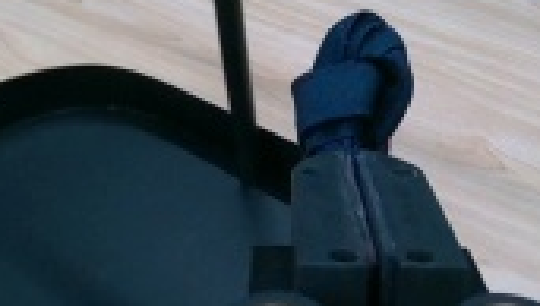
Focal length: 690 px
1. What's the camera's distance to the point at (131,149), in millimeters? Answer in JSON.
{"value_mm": 373}
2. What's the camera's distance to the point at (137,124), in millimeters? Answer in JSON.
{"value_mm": 389}
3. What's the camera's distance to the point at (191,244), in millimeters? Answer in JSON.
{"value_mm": 319}
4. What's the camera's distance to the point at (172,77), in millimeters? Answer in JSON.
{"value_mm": 431}
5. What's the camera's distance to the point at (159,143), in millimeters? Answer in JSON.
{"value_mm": 376}
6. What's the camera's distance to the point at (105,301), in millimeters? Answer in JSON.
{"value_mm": 298}
